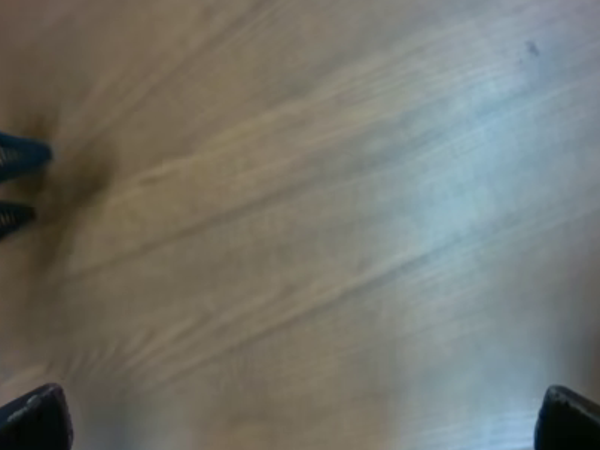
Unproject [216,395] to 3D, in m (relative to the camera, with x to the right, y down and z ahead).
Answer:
(-0.087, 0.178, 0.500)

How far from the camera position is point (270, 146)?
45.7 centimetres

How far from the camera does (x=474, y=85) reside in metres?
0.38

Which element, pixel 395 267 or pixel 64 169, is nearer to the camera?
pixel 395 267

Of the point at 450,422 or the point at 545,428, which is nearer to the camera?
the point at 545,428

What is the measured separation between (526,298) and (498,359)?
0.179 ft

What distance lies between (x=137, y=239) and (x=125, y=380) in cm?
16.6

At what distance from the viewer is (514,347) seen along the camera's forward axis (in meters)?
0.38

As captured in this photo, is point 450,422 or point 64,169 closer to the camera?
point 450,422

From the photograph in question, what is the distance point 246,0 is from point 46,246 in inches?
14.86

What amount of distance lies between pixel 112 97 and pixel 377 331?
0.38m

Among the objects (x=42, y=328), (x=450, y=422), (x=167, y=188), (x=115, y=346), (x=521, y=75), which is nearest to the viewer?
(x=521, y=75)

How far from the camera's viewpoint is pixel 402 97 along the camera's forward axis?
0.40 metres

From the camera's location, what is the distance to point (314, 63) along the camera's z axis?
43.4 cm

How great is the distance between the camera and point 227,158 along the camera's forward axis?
478mm

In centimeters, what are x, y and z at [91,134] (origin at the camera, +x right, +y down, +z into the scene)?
(-23.7, -10.2, 55.1)

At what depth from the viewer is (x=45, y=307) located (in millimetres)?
600

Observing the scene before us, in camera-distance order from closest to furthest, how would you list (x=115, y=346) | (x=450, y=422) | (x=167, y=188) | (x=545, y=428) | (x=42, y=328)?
(x=545, y=428) → (x=450, y=422) → (x=167, y=188) → (x=115, y=346) → (x=42, y=328)

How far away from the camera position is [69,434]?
9.9 centimetres

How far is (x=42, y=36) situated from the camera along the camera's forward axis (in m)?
0.57

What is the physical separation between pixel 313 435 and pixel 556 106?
0.35 m

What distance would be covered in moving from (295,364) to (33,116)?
435 millimetres

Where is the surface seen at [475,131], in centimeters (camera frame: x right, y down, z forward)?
(13.9, -7.3, 38.1)
